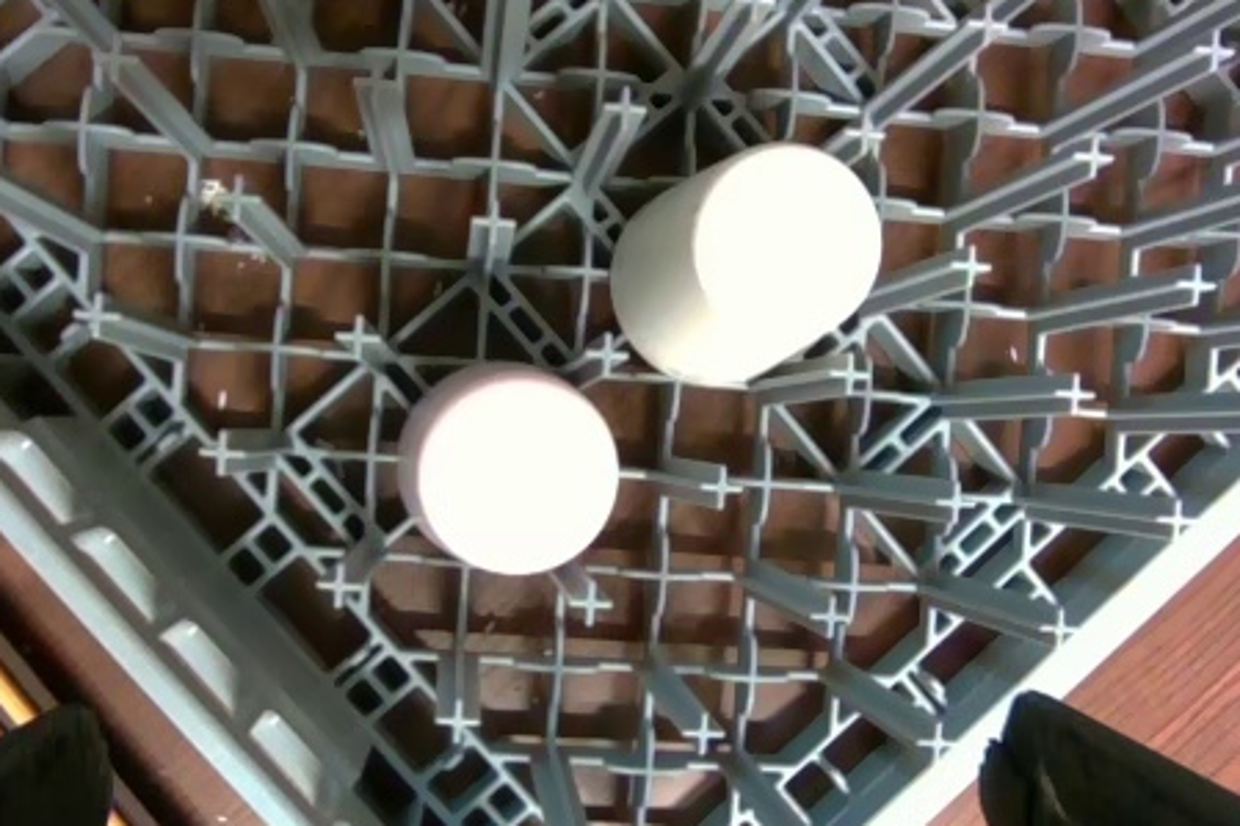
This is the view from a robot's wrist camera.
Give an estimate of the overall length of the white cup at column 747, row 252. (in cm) 9.2 centimetres end to end.
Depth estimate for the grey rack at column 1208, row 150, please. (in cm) Close to 36.1 centimetres.
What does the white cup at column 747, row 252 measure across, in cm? I'd put it at 5.9 centimetres.
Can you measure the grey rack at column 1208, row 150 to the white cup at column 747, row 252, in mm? ~246 millimetres
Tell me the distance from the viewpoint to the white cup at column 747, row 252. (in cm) Close to 25.7 centimetres.
